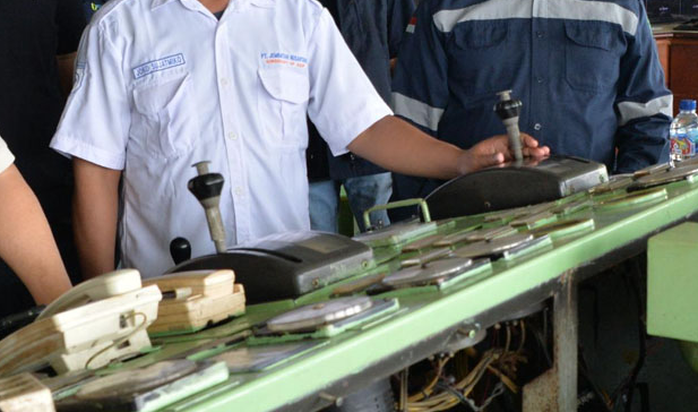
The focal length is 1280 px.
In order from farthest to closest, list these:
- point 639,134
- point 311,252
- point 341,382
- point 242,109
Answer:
point 639,134
point 242,109
point 311,252
point 341,382

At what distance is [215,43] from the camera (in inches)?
98.6

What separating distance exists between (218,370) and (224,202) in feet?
4.10

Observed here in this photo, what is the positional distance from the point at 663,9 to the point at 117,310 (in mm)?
7358

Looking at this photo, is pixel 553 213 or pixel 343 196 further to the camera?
pixel 343 196

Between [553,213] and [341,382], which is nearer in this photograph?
[341,382]

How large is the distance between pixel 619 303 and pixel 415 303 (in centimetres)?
110

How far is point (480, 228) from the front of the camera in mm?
2098

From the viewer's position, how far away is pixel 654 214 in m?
2.12

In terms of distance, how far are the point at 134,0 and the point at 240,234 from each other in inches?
20.3

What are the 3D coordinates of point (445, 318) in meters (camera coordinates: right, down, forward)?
(0.12, 0.14, 1.60)

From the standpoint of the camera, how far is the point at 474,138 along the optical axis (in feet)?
10.7

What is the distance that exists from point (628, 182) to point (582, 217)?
1.20 feet

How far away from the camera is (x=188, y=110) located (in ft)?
8.14

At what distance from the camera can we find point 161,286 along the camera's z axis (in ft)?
5.37

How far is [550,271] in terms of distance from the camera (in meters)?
1.84

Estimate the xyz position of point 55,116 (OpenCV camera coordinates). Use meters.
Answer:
(-0.63, -0.19, 2.73)

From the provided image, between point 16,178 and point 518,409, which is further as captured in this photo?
point 518,409

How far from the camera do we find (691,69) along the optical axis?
8.00 m

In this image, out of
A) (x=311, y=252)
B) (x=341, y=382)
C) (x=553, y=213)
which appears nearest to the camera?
(x=341, y=382)

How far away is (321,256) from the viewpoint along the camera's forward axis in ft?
5.80

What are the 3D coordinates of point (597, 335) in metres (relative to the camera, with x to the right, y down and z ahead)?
(0.49, 0.25, 2.60)

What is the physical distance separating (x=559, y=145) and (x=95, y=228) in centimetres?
123
